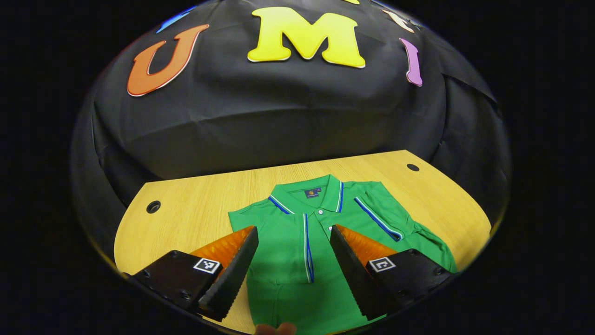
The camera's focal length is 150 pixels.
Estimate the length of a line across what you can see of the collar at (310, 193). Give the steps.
True size ≈ 15.2 cm
Edge pixels: (270, 195), (342, 193)
Size in the image = √((342 − 270)² + (195 − 193)²) = 72 px
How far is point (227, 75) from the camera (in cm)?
25.6
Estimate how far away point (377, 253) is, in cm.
8.1
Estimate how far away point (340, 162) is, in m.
0.434
